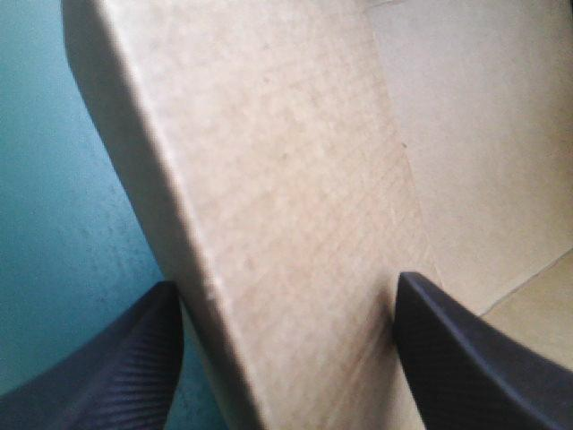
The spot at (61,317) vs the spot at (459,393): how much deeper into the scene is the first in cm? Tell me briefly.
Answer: That's about 23.6 centimetres.
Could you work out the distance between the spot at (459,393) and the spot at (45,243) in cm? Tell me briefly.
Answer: Straight line: 31.9 centimetres.
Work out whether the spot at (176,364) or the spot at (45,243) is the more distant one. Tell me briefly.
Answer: The spot at (45,243), I'd say.
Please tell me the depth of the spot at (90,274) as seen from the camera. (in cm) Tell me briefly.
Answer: The spot at (90,274) sits about 32.9 centimetres away.
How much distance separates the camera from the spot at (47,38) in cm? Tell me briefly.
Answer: It's about 35.6 centimetres away.
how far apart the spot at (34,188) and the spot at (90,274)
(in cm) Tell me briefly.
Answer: Around 7.7 centimetres, point to point.
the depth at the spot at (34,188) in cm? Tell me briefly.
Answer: Roughly 33.2 centimetres.
